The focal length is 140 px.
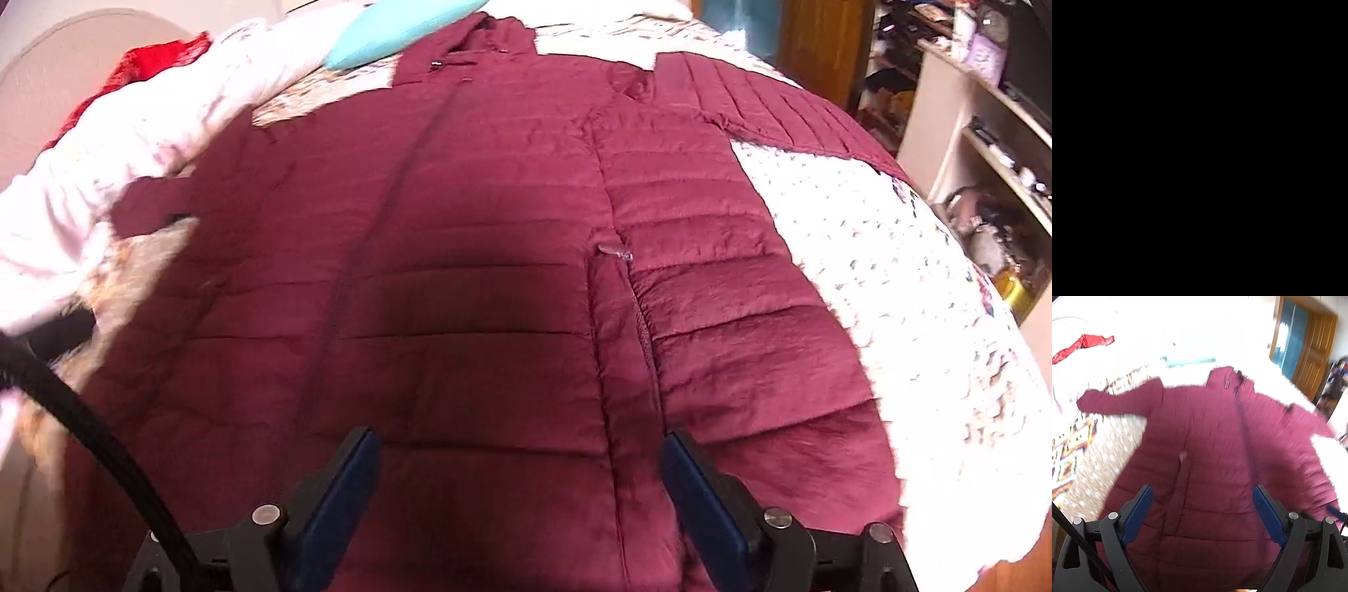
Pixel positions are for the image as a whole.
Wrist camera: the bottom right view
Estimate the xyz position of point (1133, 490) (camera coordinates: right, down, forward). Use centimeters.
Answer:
(-11.5, 7.8, 21.1)

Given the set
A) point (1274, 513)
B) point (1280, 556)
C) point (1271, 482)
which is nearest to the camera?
point (1280, 556)

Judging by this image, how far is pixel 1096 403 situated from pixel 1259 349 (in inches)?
88.97

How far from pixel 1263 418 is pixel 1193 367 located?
649 mm

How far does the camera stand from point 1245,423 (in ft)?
1.29

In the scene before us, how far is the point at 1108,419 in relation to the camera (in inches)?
15.27

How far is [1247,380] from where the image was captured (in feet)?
1.93

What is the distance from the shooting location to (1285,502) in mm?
216

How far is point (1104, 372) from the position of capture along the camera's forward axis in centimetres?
49.7

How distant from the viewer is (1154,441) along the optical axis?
0.31 metres

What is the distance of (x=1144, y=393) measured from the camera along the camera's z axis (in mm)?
408

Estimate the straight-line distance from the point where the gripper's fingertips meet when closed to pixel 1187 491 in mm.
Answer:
112

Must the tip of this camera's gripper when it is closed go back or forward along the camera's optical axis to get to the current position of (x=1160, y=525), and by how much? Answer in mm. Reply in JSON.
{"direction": "forward", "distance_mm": 50}

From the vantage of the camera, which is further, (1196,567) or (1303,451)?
(1303,451)

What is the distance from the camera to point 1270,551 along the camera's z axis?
15.2 cm

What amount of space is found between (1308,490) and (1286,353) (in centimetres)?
300.3

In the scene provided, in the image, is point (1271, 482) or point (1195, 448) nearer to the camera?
point (1271, 482)

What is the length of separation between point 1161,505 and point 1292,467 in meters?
0.30

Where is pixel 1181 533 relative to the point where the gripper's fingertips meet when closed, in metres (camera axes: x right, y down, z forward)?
(-0.031, 0.093, 0.044)

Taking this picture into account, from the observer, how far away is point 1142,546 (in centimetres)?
15.1

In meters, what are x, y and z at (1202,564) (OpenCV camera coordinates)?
(0.002, 0.168, 0.142)

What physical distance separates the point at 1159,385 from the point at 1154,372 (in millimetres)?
511

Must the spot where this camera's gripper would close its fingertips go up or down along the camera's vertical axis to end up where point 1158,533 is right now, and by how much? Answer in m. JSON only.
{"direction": "down", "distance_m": 0.092}

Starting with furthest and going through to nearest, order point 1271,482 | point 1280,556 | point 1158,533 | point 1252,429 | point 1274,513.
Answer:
point 1252,429, point 1271,482, point 1158,533, point 1274,513, point 1280,556

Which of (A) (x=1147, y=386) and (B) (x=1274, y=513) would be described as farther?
(A) (x=1147, y=386)

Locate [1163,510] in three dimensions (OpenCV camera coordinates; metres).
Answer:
(-0.057, 0.104, 0.198)

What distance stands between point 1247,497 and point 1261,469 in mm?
79
